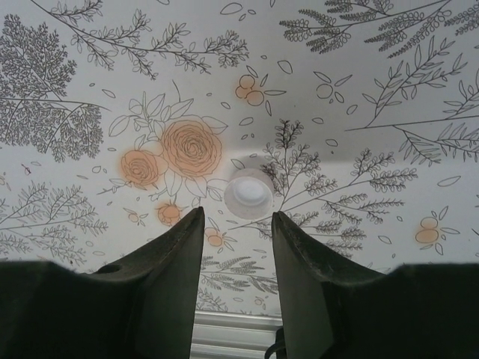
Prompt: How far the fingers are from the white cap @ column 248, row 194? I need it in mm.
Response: Around 36 millimeters.

